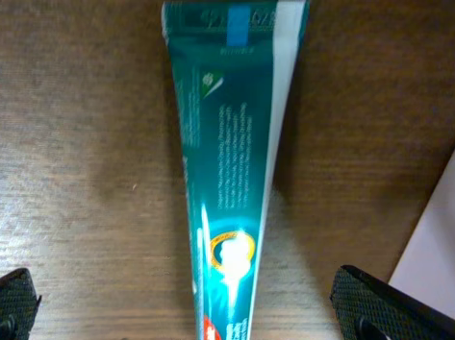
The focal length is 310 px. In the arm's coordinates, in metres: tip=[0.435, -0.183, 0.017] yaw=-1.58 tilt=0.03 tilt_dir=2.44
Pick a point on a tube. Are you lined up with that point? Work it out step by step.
Tube: at (232, 41)
Going straight down, the gripper lands at: (185, 262)
Gap right in the picture ~ 0.010 m
Gap up in the picture ~ 0.067 m
Picture right, in the arm's axes = (cos(yaw), sin(yaw)) = (cos(-1.58), sin(-1.58)) = (-0.009, -1.000)
Picture up, in the arm's axes = (-sin(yaw), cos(yaw)) = (1.000, -0.009)
Move = gap right * picture right + gap up * picture up = 0.010 * (-0.009, -1.000) + 0.067 * (1.000, -0.009) = (0.067, -0.011) m
New position = tip + move = (0.435, -0.183) + (0.067, -0.011) = (0.502, -0.194) m
Distance to move = sqrt(0.067**2 + (-0.011)**2) = 0.068 m
Lined up (within 0.02 m)? 0.068 >= 0.02, so no
